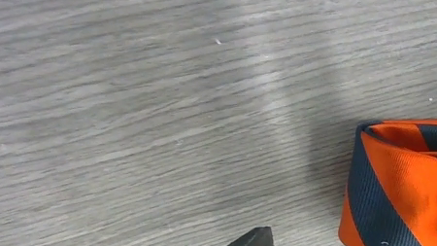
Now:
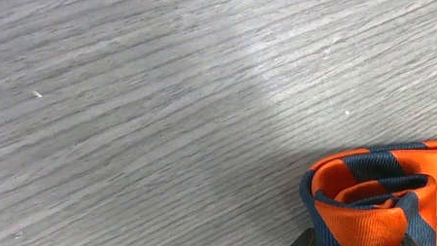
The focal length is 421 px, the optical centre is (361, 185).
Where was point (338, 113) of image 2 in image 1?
[423, 98]
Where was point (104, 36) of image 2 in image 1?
[270, 7]
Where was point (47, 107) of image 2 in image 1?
[221, 51]
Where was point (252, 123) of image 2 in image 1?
[357, 93]
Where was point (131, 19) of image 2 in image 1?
out of view
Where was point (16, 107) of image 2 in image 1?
[202, 48]
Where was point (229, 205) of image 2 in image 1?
[327, 155]
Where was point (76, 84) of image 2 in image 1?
[243, 38]
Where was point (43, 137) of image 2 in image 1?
[213, 73]
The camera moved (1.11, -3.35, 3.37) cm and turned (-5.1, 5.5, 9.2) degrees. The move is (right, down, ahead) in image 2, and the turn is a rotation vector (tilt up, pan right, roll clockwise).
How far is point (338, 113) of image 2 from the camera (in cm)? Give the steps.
In image 1: (423, 98)
Lens distortion: small
Without the rotation = (423, 98) rotated by (5.1, -5.5, -9.2) degrees = (365, 53)
Parallax in y = 53 - 113 = -60 px
Pixels from centre = 53 - 185 = -132 px
Depth = (focal length * move down - pixels from centre * move ahead) / parallax = (421 * (-3.35) - (-132) * 3.37) / (-60) = (-1410.35 - (-444.84)) / (-60) = -965.51 / (-60) = 16.1 cm
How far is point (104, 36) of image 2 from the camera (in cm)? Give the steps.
In image 1: (270, 7)
Lens distortion: small
Without the rotation = (270, 7) rotated by (5.1, -5.5, -9.2) degrees = (189, -23)
Parallax in x = 189 - 104 = 85 px
Pixels from centre = 189 - 361 = -172 px
Depth = (focal length * move right - pixels from centre * move ahead) / parallax = (421 * 1.11 - (-172) * 3.37) / 85 = (467.31 - (-579.64)) / 85 = 1046.95 / 85 = 12.3 cm
